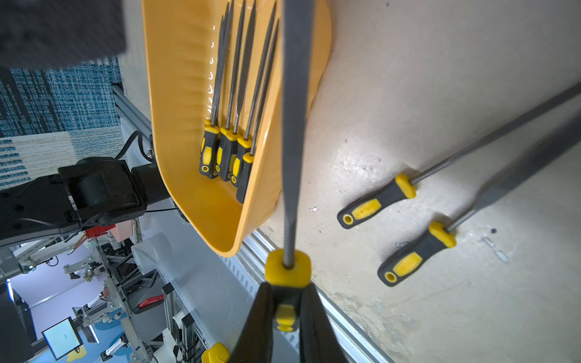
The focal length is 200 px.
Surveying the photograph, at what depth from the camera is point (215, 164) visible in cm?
26.8

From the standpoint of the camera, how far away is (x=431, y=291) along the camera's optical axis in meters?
0.152

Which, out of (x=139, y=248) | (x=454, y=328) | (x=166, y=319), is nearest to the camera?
(x=454, y=328)

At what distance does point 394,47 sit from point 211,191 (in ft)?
0.800

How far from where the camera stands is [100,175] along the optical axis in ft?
0.910

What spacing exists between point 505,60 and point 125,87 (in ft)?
1.922

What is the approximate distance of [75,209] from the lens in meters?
0.247

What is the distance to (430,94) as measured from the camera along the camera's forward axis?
0.120 meters

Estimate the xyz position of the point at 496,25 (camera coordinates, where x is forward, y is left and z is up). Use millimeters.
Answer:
(97, -100, 69)

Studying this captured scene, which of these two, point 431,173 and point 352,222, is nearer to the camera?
point 431,173

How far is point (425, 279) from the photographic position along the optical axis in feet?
0.500

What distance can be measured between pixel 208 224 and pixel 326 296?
15.5 cm

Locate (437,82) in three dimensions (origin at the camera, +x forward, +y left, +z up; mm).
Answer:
(117, -86, 52)

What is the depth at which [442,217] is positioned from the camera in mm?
134

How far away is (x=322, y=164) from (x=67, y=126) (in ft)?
2.069

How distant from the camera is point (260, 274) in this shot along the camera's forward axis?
0.297 metres

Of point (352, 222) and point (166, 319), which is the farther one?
point (166, 319)
